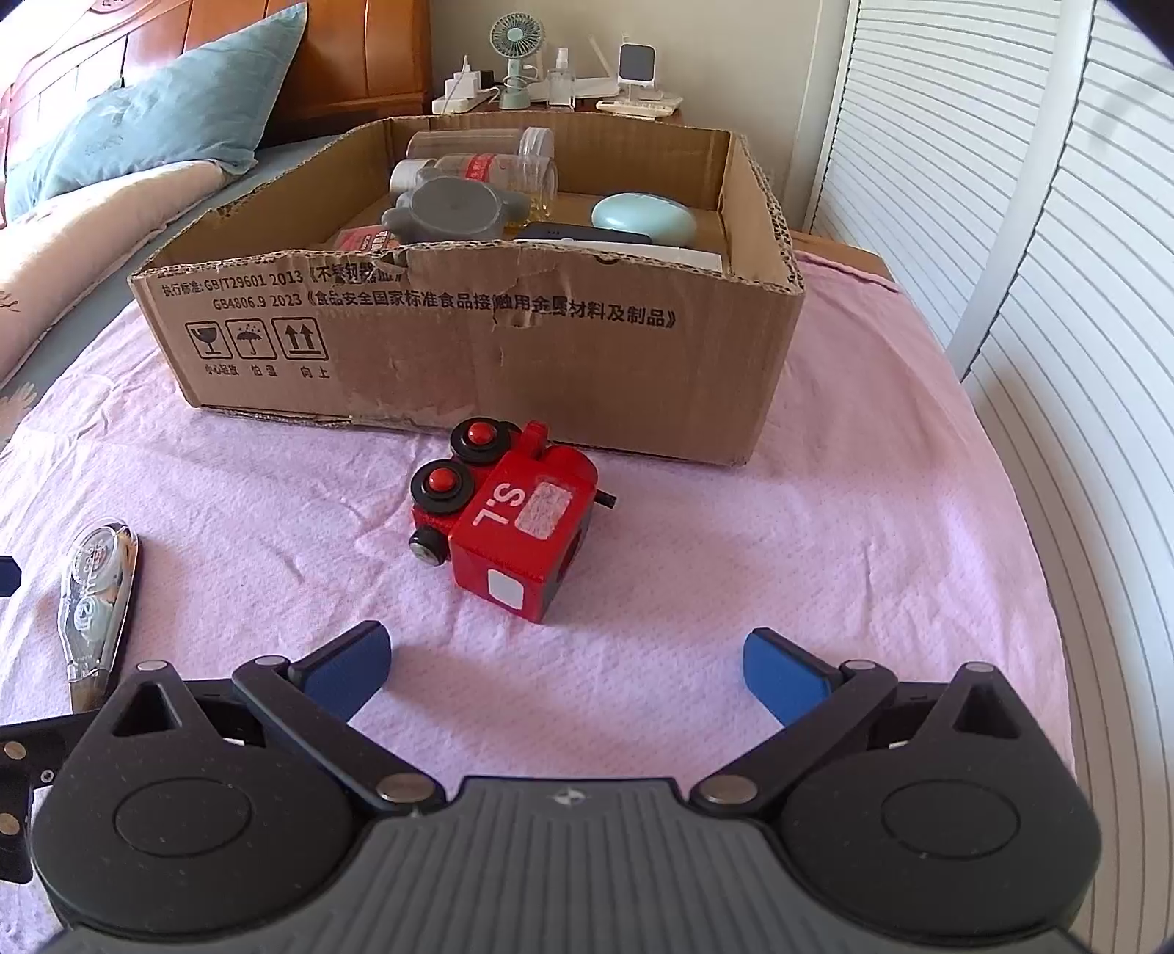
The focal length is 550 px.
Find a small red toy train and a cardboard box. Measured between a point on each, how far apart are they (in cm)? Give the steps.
Small red toy train: pixel (503, 508), depth ≈ 14.9 cm
Cardboard box: pixel (625, 352), depth ≈ 16.0 cm
Difference in the image plane ≈ 5.8 cm
Depth difference = 16.0 - 14.9 = 1.1 cm
Straight-line distance = √(difference in the image plane² + depth difference²) = √(5.8² + 1.1²) = 5.9 cm
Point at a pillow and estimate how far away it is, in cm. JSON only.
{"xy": [205, 104], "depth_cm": 61.9}
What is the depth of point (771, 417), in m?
0.216
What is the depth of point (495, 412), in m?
0.188
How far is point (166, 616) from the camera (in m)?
0.152
